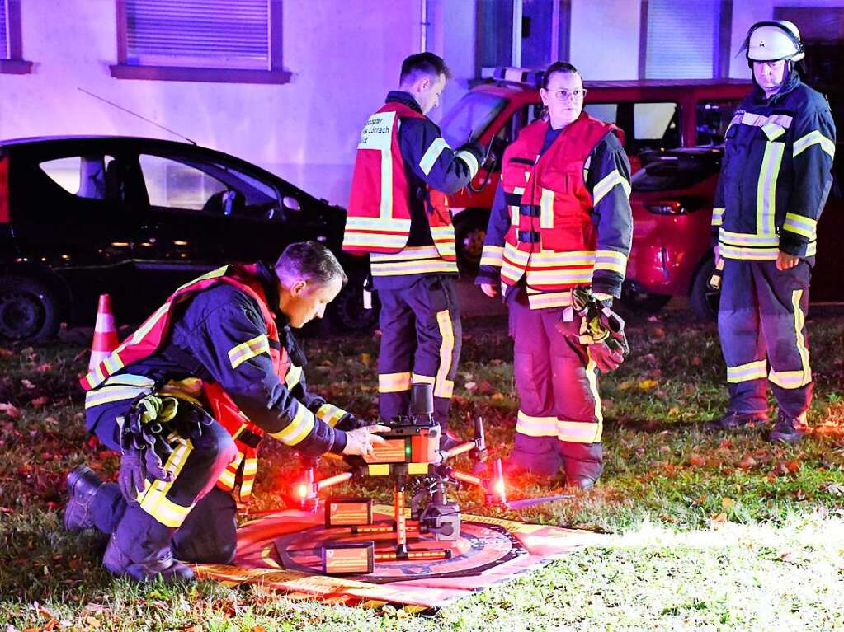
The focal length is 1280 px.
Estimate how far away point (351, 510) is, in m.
5.586
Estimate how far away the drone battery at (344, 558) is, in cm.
507.8
